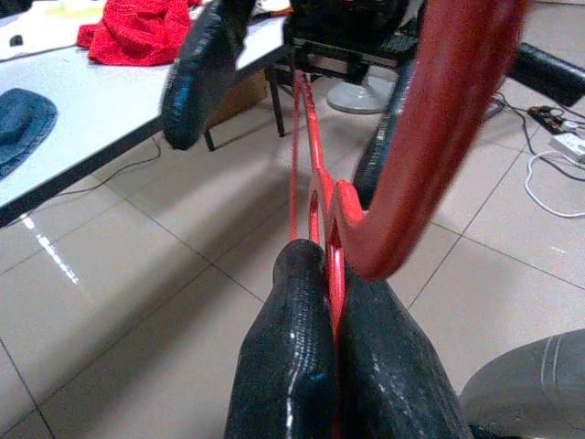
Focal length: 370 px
Q: Need depth of the spot at (151, 33) from the camera. I need it in m.
A: 0.506 m.
Q: The spot at (532, 170) to the spot at (45, 159), how far? I need it in m.
A: 1.456 m.
Q: Distance of the spot at (567, 346) from the lens? I need it in m.
A: 0.317 m.
Q: Give an estimate of the distance between the spot at (151, 33) and the spot at (194, 79). I need it in m.
A: 0.475 m.
